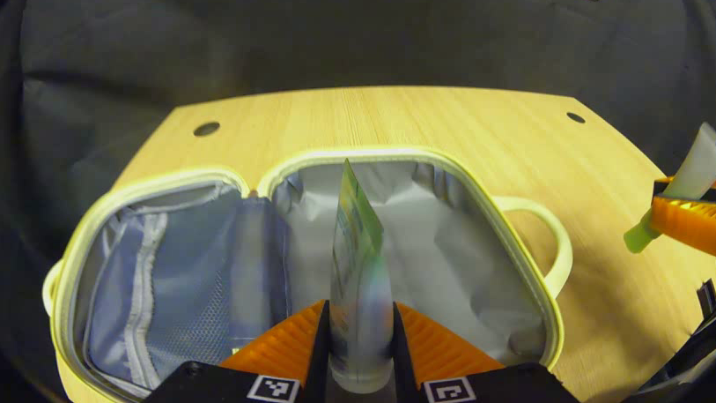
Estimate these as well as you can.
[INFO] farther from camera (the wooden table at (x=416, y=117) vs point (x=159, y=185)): wooden table at (x=416, y=117)
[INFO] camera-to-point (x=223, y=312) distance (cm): 21.4
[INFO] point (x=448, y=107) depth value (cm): 57.4
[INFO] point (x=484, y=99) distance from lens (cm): 62.0
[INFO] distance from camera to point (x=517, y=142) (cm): 48.6
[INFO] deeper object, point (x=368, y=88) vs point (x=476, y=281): point (x=368, y=88)
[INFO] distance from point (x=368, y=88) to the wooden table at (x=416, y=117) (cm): 18.1
